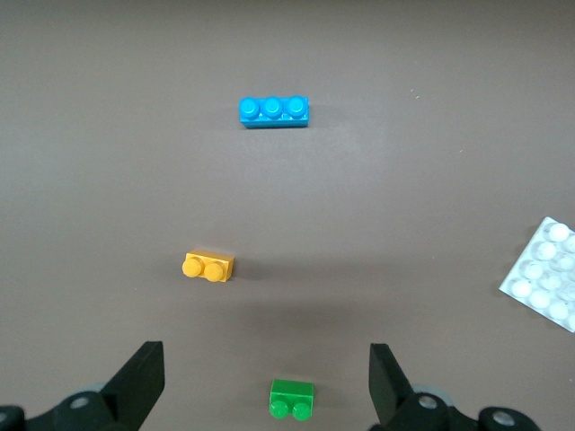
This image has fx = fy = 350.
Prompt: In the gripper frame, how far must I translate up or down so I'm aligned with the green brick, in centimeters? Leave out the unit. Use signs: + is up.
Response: -22.5

